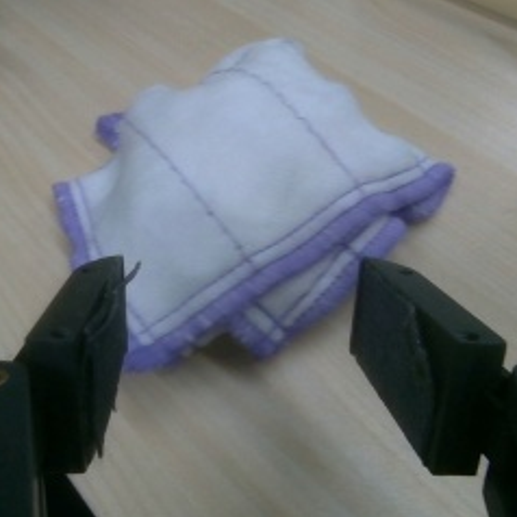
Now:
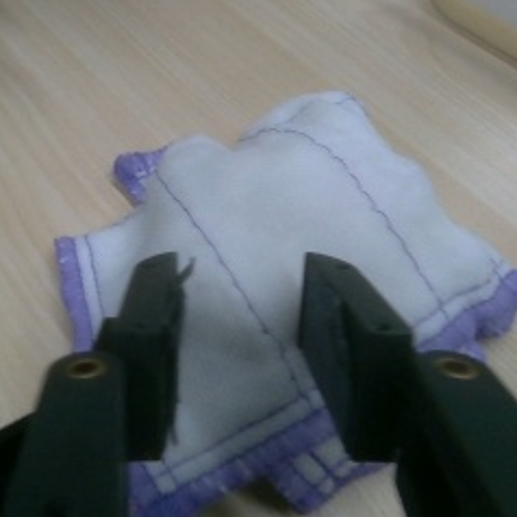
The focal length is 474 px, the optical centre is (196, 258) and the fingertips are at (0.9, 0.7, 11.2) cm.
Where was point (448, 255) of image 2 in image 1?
[366, 149]
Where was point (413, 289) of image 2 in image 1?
[330, 174]
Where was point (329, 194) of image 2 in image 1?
[258, 109]
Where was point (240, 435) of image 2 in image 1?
[199, 295]
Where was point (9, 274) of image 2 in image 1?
[18, 217]
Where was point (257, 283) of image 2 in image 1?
[202, 179]
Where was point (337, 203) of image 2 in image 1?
[265, 115]
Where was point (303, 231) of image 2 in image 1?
[237, 138]
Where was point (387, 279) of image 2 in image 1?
[310, 168]
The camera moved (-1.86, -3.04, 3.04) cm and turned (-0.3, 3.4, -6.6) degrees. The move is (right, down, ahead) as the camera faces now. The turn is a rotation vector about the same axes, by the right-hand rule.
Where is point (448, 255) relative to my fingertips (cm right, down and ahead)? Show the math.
Match in image 1: (366, 149)
Lens distortion: small
With the camera's turn undone = (366, 149) rotated by (0.3, -3.4, 6.6) degrees = (346, 167)
Parallax in x = 346 − 448 = -102 px
Pixels from centre = 346 − 196 = 150 px
Depth = (focal length × move right − pixels from centre × move ahead) ÷ parallax = (474 × (-1.86) − 150 × 3.04) ÷ (-102) = (-881.64 − 456) ÷ (-102) = -1337.64 ÷ (-102) = 13.1 cm
Right of the camera = (x − centre x) × depth ÷ focal length = (448 − 196) × 13.1 ÷ 474 = 7.0 cm
Down from the camera = (y − centre y) × depth ÷ focal length = (255 − 258) × 13.1 ÷ 474 = -0.1 cm
From the fingertips = (right, down, depth) − fingertips = (7.0, -0.1, 13.1) − (0.9, 0.7, 11.2) = (6.1, -0.8, 1.9) cm
Is that point where the fingertips would close? no
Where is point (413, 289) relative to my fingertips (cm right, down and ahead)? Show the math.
Match in image 1: (330, 174)
Lens distortion: small
With the camera's turn undone = (330, 174) rotated by (0.3, -3.4, 6.6) degrees = (309, 187)
Parallax in x = 309 − 413 = -104 px
Pixels from centre = 309 − 196 = 113 px
Depth = (focal length × move right − pixels from centre × move ahead) ÷ parallax = (474 × (-1.86) − 113 × 3.04) ÷ (-104) = (-881.64 − 343.52) ÷ (-104) = -1225.16 ÷ (-104) = 11.8 cm
Right of the camera = (x − centre x) × depth ÷ focal length = (413 − 196) × 11.8 ÷ 474 = 5.4 cm
Down from the camera = (y − centre y) × depth ÷ focal length = (289 − 258) × 11.8 ÷ 474 = 0.8 cm
From the fingertips = (right, down, depth) − fingertips = (5.4, 0.8, 11.8) − (0.9, 0.7, 11.2) = (4.5, 0.1, 0.6) cm
Is that point where the fingertips would close? maybe
